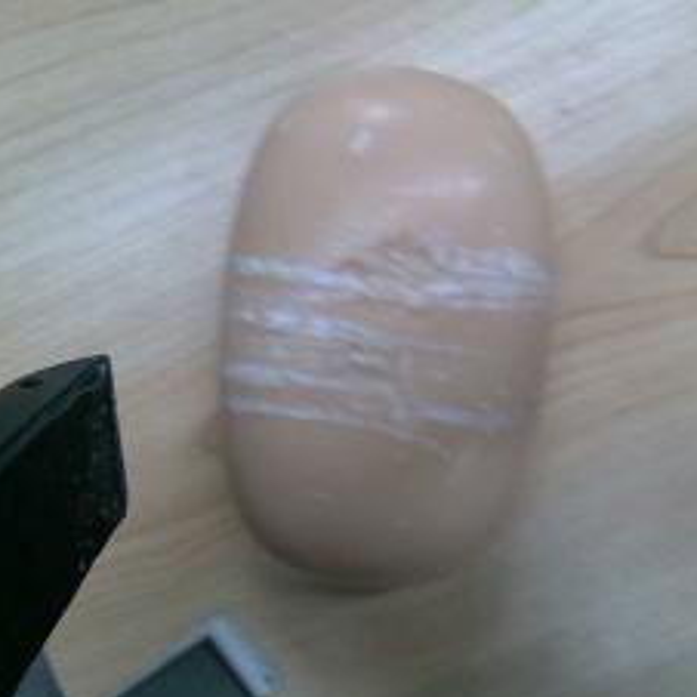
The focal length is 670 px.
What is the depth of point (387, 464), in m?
0.108
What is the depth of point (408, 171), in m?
0.107
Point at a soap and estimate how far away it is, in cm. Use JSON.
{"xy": [387, 325], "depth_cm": 10.7}
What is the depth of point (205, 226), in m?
0.133
